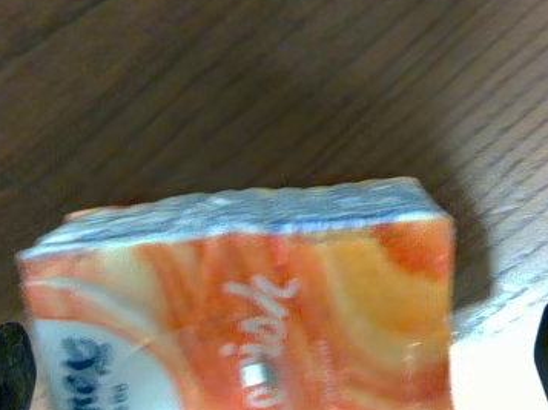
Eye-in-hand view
how much do we shift the wrist sideways to center the fingers on the orange-and-white packet
left 0.005 meters
